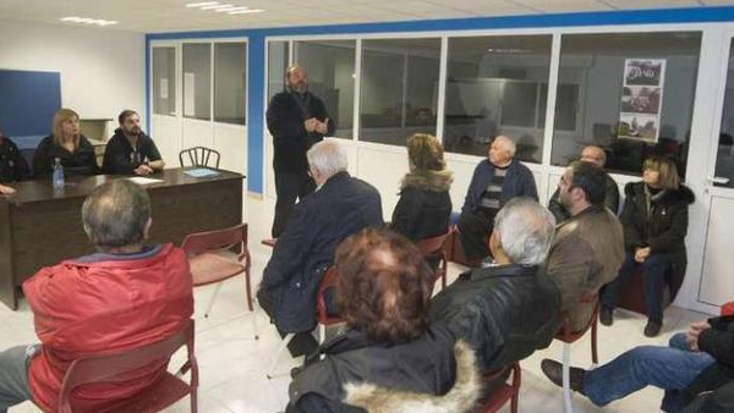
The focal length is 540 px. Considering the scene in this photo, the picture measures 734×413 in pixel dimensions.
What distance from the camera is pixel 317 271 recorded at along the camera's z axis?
2.83 m

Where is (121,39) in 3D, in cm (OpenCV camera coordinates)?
(-397, -272, 886)

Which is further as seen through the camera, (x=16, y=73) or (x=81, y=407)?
(x=16, y=73)

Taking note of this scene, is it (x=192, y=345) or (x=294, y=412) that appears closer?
(x=294, y=412)

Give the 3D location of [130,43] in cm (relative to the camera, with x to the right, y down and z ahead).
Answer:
(-389, -271, 899)

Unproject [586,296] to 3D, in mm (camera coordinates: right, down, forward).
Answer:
(1058, 430, 2568)

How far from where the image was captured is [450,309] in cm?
184

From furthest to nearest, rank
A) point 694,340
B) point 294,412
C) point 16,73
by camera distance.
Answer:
point 16,73, point 694,340, point 294,412

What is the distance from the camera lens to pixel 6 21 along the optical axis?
772 cm

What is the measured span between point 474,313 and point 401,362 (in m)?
0.60

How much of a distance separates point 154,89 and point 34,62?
178 cm

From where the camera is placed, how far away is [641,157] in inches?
178

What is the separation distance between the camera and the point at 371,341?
4.42 ft

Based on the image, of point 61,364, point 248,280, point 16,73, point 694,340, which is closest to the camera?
point 61,364

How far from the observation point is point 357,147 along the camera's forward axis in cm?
671

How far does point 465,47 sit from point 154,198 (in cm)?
336

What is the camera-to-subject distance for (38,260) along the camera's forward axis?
383 centimetres

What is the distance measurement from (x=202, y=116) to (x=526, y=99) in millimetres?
5468

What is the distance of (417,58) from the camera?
6129 mm

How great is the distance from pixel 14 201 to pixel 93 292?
7.55ft

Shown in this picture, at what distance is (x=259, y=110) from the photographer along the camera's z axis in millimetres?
7624

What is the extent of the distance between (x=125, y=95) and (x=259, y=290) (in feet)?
24.0
